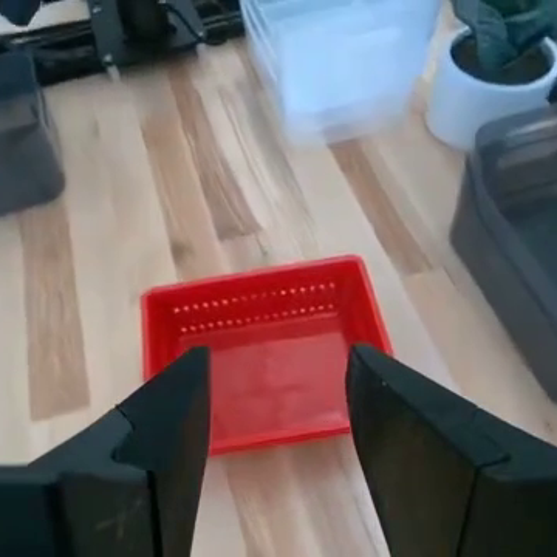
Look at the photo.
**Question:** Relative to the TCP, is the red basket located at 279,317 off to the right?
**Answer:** Yes.

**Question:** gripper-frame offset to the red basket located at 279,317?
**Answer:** Right 0.026 m; down 0.107 m; forward 0.258 m.

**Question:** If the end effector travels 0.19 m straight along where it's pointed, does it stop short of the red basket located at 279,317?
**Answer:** Yes.

